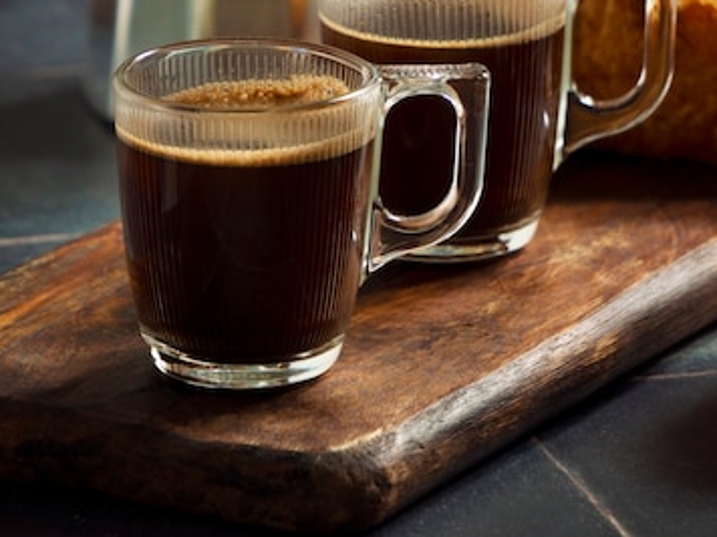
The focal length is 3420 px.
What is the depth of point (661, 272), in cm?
91.5
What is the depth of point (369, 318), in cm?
88.8
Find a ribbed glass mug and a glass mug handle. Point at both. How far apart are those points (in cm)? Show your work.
Ribbed glass mug: at (270, 198), depth ≈ 82.6 cm
Glass mug handle: at (464, 167), depth ≈ 86.7 cm
Gap across the image ≈ 4.9 cm
Depth gap = 86.7 - 82.6 = 4.1 cm
Total distance = √(gap across the image² + depth gap²) = √(4.9² + 4.1²) = 6.4 cm
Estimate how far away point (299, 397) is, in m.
0.842
